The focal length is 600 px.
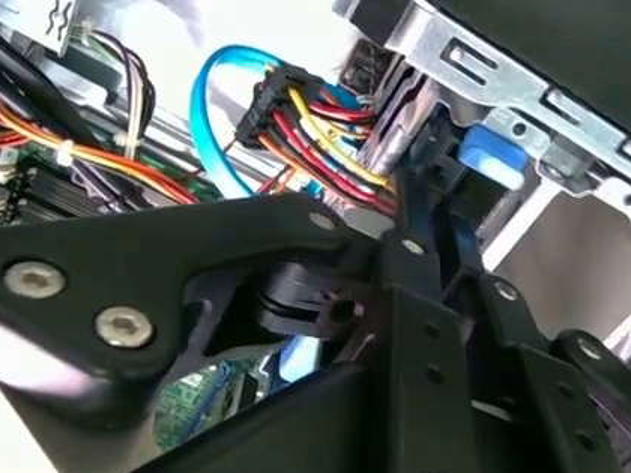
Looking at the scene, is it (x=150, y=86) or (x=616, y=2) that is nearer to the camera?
(x=616, y=2)

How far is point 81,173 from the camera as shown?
0.245 meters

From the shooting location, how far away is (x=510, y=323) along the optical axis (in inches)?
4.51

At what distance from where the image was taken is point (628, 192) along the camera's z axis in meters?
0.142

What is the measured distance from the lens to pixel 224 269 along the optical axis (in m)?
0.093

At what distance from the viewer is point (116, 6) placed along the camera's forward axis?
0.294 metres

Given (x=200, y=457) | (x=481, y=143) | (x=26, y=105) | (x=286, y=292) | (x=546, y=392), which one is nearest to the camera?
(x=200, y=457)

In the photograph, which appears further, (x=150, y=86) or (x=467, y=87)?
(x=150, y=86)

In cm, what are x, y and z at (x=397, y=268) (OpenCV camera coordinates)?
(1.6, 0.6, 11.4)

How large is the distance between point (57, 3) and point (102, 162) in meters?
0.067

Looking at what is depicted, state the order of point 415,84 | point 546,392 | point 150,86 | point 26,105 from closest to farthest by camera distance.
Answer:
point 546,392, point 415,84, point 26,105, point 150,86

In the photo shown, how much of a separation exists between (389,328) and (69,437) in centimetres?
4.5

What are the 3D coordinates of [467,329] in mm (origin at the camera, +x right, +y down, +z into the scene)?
(31, 19, 119)

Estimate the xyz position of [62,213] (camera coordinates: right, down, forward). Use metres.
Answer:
(-0.134, -0.012, 0.333)

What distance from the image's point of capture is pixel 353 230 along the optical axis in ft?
0.405

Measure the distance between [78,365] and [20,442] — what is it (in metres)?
0.012

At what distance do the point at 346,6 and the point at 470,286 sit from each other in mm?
65

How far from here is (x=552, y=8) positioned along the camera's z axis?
0.366 ft

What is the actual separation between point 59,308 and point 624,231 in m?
0.183

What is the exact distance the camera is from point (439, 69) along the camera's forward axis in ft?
0.406

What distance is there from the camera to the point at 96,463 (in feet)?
0.221

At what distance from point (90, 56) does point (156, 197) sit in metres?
0.084

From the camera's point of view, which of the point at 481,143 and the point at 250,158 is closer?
the point at 481,143
